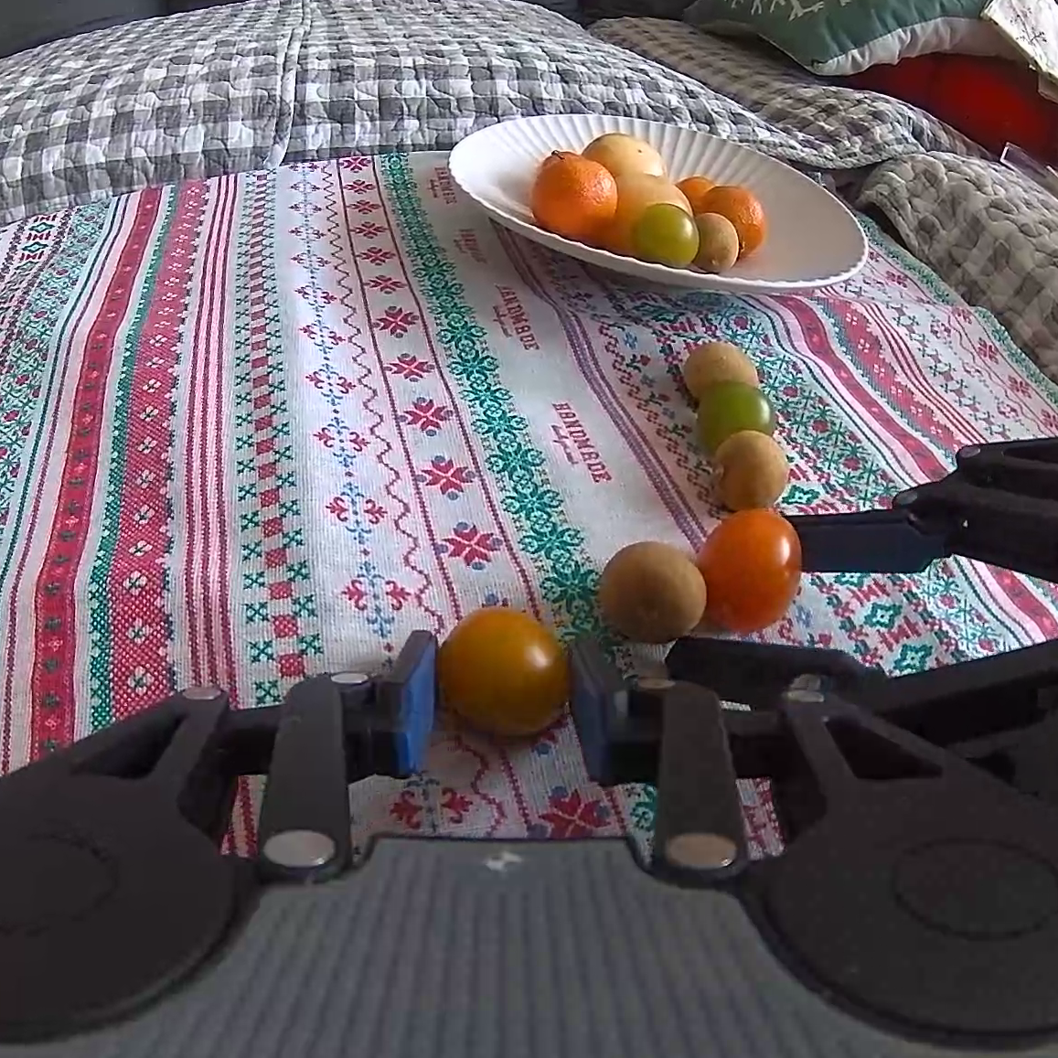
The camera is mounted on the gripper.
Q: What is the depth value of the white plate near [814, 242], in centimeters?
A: Close to 30.5 cm.
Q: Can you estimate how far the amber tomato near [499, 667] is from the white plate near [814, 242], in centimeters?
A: About 28.2 cm apart.
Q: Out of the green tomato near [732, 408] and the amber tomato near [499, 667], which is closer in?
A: The amber tomato sits closer.
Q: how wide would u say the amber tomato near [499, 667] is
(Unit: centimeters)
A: Looks like 3.0 cm.
